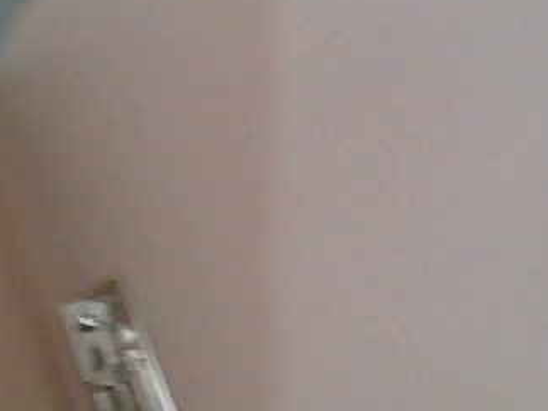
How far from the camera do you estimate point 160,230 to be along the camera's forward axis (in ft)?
0.77

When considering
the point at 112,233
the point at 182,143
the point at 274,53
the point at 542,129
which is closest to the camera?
the point at 542,129

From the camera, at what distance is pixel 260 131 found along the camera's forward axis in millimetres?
191

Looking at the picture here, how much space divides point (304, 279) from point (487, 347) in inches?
2.29

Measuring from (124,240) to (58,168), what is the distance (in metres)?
0.04

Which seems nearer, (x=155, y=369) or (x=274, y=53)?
(x=274, y=53)

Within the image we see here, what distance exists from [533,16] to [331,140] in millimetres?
60

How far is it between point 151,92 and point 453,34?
0.11 m

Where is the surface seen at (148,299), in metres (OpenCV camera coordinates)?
(-0.045, 0.035, 0.248)

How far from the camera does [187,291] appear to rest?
0.757ft

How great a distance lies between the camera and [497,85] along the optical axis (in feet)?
0.46

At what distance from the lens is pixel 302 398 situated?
20.1 centimetres

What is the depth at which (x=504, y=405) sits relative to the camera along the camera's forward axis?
0.15 meters

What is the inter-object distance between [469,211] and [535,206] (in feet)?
0.05

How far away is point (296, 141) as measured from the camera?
0.598ft

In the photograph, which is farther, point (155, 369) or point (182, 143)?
point (155, 369)

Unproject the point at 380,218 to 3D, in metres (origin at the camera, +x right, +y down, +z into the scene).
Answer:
(0.027, 0.003, 0.167)

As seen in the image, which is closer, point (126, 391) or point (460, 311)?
point (460, 311)

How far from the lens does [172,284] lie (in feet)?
0.77

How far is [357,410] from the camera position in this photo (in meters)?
0.19

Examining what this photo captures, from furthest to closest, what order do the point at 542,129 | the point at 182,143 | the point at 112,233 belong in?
the point at 112,233
the point at 182,143
the point at 542,129

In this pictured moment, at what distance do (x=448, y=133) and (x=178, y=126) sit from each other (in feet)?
0.31

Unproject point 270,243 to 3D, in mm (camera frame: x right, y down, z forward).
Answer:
(-1, 11, 197)
